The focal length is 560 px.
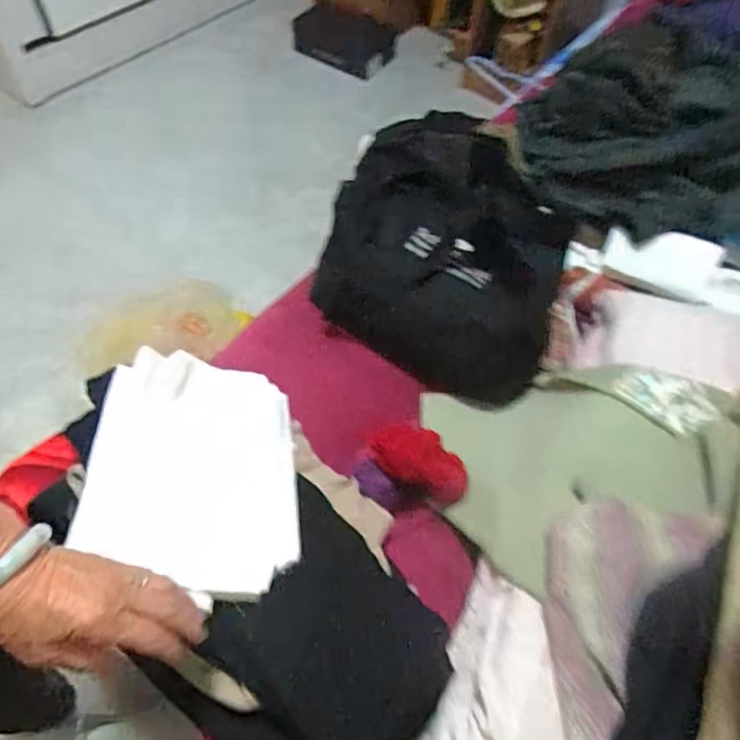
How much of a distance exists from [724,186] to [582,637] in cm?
78.9

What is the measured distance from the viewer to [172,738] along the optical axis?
921 mm

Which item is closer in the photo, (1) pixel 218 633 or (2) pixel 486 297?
(1) pixel 218 633

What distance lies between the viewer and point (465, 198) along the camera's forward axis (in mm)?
745

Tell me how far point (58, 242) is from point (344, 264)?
1.26 metres

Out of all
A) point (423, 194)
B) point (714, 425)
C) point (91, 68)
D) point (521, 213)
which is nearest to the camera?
point (714, 425)

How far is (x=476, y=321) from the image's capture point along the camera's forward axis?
758mm

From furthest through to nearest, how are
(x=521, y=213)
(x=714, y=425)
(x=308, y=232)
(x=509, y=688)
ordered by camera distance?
(x=308, y=232), (x=521, y=213), (x=714, y=425), (x=509, y=688)

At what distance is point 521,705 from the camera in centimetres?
45.2

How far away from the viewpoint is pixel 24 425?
49.63 inches

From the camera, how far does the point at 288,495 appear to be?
590mm

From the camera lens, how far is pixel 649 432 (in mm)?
614

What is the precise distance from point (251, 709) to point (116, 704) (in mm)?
577

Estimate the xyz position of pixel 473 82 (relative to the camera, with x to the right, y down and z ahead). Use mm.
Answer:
(345, -955, 1872)

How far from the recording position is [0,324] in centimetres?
130.9

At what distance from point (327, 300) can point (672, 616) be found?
0.55 metres

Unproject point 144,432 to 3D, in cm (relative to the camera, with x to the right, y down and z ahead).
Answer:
(-23.8, 6.6, 59.5)

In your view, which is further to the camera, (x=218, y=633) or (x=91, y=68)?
(x=91, y=68)

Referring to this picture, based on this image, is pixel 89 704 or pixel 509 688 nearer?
pixel 509 688

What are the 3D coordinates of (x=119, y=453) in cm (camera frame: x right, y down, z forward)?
(-26.2, 8.7, 58.9)

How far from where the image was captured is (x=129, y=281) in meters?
1.48

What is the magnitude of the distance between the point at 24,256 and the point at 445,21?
4.776 feet

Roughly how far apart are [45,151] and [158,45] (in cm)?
50.4
